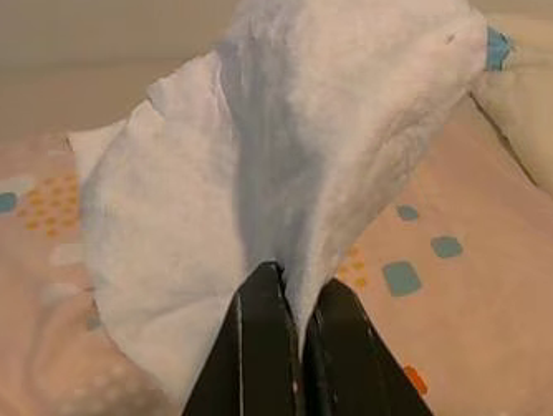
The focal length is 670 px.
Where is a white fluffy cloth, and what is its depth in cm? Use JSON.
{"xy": [259, 154], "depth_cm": 12.8}
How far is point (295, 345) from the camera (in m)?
0.084
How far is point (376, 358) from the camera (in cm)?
8.1
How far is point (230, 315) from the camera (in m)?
0.089
